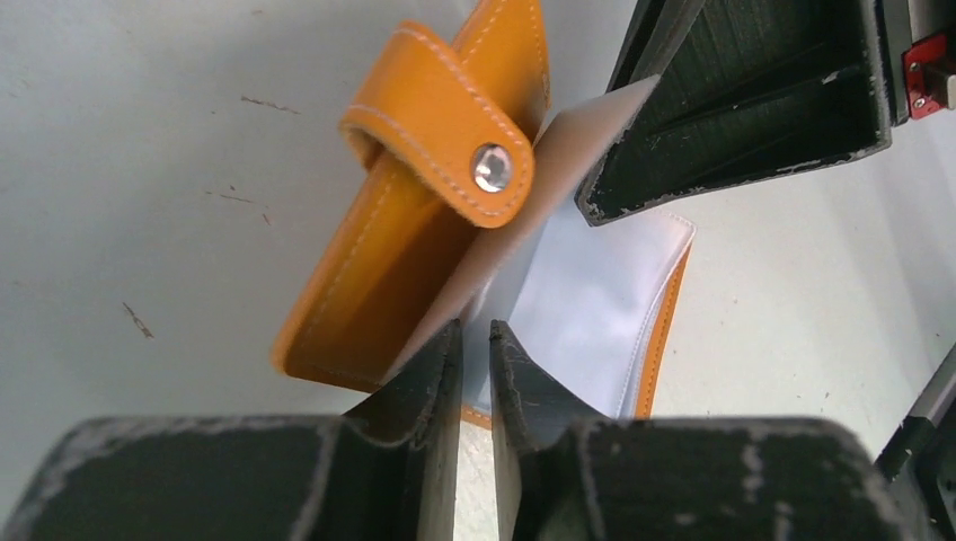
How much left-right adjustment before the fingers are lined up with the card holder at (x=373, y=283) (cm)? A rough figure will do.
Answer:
2 to the left
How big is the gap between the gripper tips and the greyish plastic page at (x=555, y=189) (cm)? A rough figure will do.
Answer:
6
